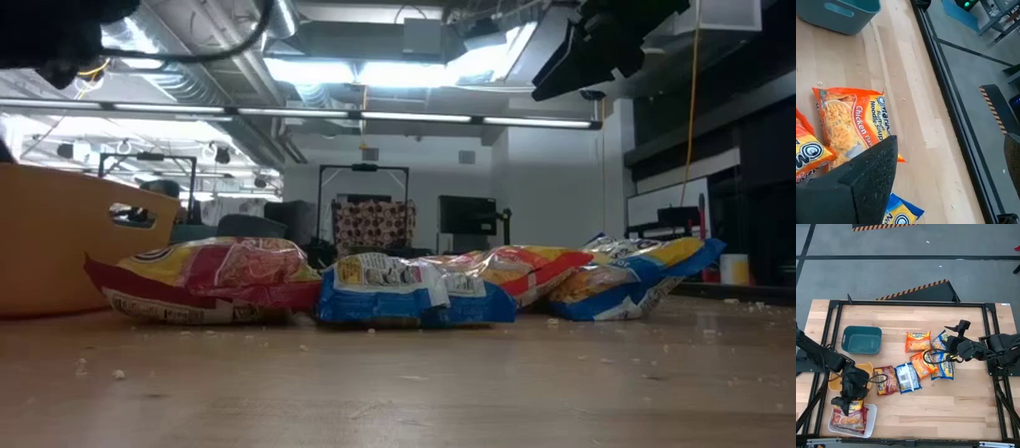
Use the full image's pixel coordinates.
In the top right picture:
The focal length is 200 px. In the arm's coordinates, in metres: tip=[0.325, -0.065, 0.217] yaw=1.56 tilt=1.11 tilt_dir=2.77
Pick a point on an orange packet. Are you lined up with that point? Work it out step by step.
Orange packet: pixel (854, 121)
Spot straight below the gripper: (835, 211)
Gap right in the picture ≈ -0.018 m (as if seen from straight overhead; perspective puts the point's pixel right of the landing spot)
Gap up in the picture ≈ 0.103 m
Picture right, in the arm's axes = (cos(yaw), sin(yaw)) = (cos(1.56), sin(1.56)) = (0.011, 1.000)
Picture up, in the arm's axes = (-sin(yaw), cos(yaw)) = (-1.000, 0.011)
Move = gap right × picture right + gap up × picture up = -0.018 × (0.011, 1.000) + 0.103 × (-1.000, 0.011) = (-0.103, -0.017) m
New position = tip + move = (0.325, -0.065) + (-0.103, -0.017) = (0.222, -0.082) m
Length of the move = √((-0.103)² + (-0.017)²) = 0.104 m
Lined up (within 0.02 m)? 0.104 ≥ 0.02, so no
